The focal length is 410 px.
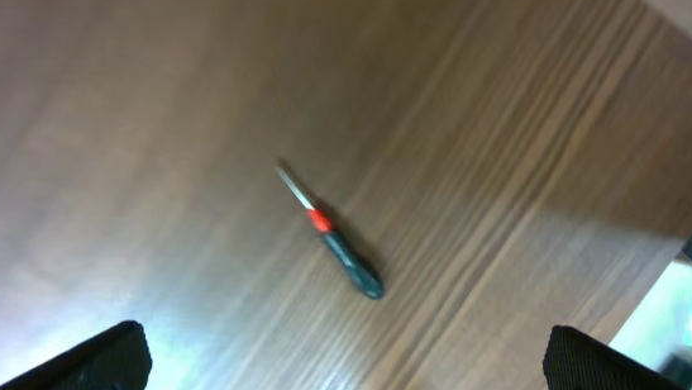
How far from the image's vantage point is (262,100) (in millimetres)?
346

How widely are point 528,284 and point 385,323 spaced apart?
0.448ft

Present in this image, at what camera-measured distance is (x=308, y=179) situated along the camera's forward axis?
0.357m

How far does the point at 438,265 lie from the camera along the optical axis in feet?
1.218

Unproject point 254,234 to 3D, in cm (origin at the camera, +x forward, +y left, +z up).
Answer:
(36.2, 8.0, -3.5)

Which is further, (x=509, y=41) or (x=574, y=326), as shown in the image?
(x=574, y=326)

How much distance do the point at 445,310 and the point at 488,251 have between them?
0.067m

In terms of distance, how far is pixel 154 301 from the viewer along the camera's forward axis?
36.8cm

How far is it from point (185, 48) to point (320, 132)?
13.1 centimetres

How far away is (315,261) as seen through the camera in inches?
14.45

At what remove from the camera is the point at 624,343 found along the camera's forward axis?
40.0 cm

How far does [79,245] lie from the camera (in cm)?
35.9

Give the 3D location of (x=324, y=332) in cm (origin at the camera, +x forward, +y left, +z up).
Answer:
(37.7, 2.0, -12.6)

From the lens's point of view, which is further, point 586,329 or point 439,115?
point 586,329

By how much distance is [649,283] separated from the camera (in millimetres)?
381

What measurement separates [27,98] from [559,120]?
45.4cm

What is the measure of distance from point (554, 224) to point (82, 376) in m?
0.379

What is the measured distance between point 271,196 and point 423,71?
0.168m

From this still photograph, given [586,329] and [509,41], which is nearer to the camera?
[509,41]

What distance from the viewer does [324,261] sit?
0.367 metres

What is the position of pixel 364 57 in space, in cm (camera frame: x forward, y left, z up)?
(34.4, -1.6, 11.5)
